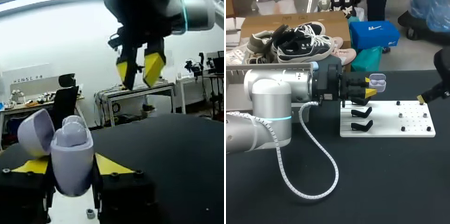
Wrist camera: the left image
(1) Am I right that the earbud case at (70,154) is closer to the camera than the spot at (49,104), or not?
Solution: yes
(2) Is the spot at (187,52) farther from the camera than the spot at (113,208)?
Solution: yes
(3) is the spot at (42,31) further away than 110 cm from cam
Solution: yes
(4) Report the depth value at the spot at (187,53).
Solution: Depth: 330 cm.
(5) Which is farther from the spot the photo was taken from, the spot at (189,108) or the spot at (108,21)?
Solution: It would be the spot at (189,108).
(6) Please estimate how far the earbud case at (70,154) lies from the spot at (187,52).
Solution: Straight line: 376 cm.
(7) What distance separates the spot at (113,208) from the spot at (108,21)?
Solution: Looks like 344 cm.
